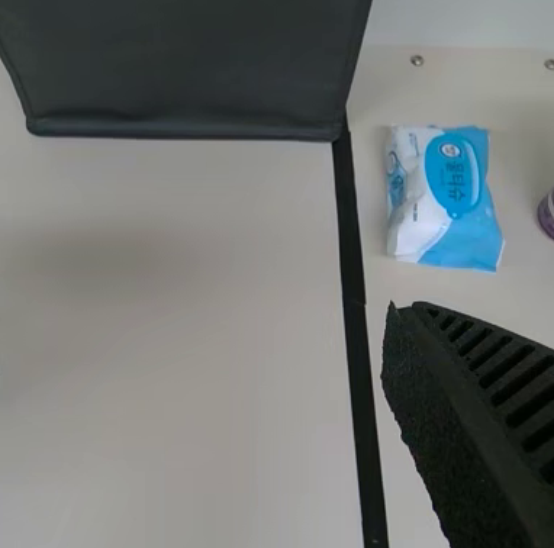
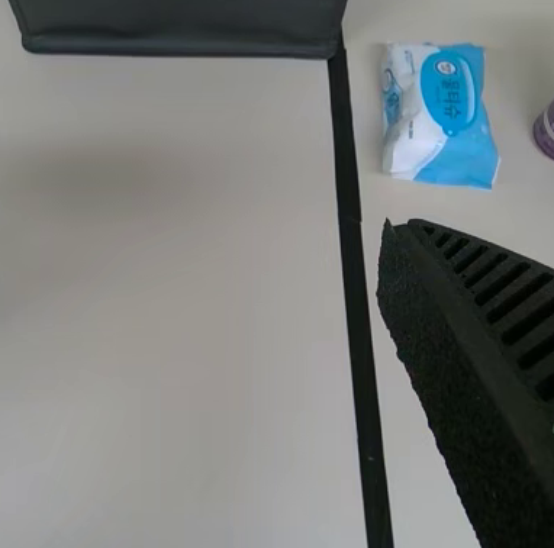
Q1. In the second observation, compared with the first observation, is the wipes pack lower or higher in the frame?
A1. Higher

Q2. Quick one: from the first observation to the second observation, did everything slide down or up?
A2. Up

